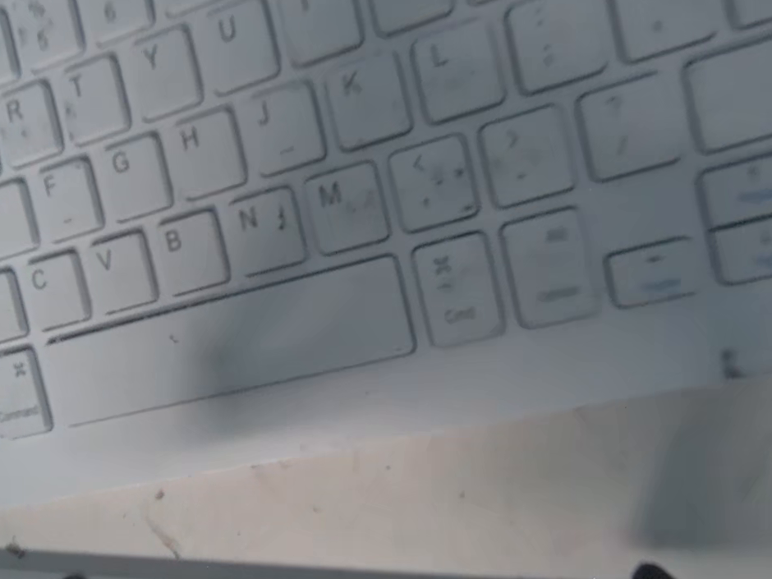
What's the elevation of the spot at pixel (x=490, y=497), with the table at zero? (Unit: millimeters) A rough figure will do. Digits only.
0
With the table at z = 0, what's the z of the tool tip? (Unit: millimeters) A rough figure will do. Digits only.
20
